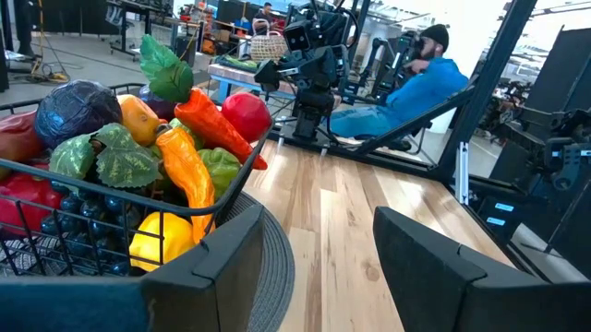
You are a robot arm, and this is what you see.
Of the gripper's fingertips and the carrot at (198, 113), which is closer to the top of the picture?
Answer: The carrot at (198, 113).
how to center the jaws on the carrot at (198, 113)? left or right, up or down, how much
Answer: Left by 11.3 cm, then up by 0.4 cm.
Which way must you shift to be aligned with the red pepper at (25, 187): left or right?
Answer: Left.
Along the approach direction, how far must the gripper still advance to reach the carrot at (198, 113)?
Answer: 20.9 cm.
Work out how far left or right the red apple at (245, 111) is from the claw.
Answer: Left by 7.6 cm.
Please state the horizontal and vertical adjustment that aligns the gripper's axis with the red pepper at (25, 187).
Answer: Left by 21.5 cm, then down by 3.4 cm.
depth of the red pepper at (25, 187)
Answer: 22.2 cm.
